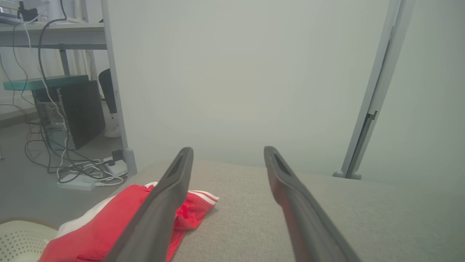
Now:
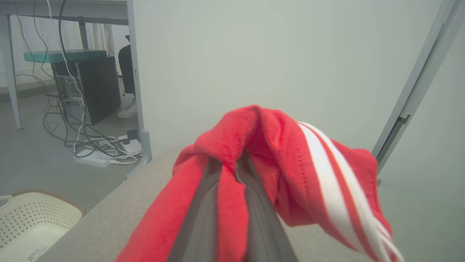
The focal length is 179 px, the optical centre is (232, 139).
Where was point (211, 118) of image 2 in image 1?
[193, 130]
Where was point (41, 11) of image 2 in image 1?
[20, 41]
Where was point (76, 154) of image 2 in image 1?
[60, 180]
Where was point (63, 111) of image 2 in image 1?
[45, 138]
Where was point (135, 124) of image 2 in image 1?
[120, 144]
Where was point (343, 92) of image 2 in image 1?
[313, 96]
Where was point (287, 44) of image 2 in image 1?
[257, 57]
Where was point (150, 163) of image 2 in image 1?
[132, 178]
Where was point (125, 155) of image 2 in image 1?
[111, 176]
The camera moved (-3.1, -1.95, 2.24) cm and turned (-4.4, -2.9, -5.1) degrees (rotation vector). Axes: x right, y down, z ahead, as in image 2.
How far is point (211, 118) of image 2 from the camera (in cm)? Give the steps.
Match in image 1: (193, 130)
Lens distortion: small
Without the rotation = (193, 130) rotated by (4.4, 2.9, 5.1) degrees = (204, 113)
Shift in x = 204 - 211 = -7 px, too small to triangulate
Depth ≈ 74.1 cm
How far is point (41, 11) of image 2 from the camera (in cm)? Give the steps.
Match in image 1: (20, 41)
Lens distortion: too large to triangulate
Depth ≈ 72.9 cm
